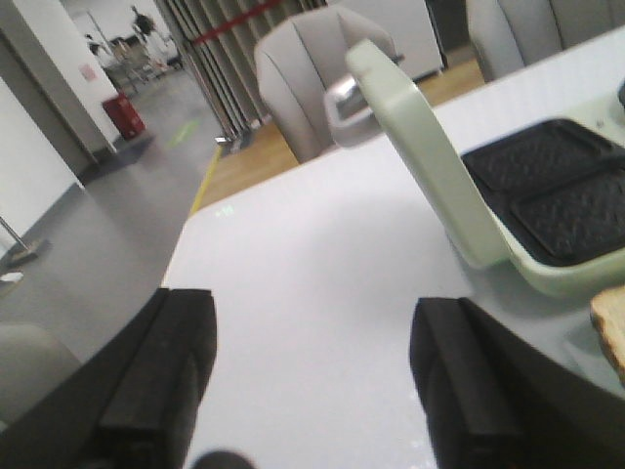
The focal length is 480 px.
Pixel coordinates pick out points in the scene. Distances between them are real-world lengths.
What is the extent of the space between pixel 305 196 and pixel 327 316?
1.017 ft

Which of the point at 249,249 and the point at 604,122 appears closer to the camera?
the point at 604,122

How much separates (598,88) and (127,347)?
770 millimetres

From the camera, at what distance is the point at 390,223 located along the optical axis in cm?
63.5

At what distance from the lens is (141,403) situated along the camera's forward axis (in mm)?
75

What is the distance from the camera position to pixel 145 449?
72mm

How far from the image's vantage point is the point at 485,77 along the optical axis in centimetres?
124.9

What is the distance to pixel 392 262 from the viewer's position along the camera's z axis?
1.853ft

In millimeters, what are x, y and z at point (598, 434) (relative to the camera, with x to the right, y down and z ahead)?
(37, 29, 63)

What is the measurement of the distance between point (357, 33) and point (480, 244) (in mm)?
1422

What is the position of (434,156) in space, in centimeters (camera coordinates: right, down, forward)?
(7.9, -3.6, 31.2)

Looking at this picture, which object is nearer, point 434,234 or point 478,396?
point 478,396

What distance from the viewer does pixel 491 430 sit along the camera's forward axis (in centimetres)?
7.5

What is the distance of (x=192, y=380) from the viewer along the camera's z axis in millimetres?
91

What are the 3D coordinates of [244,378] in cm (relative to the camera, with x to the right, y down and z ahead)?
(-7.3, 17.6, 51.1)

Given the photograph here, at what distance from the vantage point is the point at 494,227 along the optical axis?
1.119 feet

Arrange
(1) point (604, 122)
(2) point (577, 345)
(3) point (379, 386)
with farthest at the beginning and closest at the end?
(1) point (604, 122)
(3) point (379, 386)
(2) point (577, 345)

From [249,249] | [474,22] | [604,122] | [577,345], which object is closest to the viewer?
[577,345]

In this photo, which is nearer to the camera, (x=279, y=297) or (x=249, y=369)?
(x=249, y=369)

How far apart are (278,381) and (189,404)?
419 millimetres

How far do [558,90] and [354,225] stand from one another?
380mm

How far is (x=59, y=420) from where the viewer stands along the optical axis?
0.069 meters

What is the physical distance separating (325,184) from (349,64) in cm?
35.8
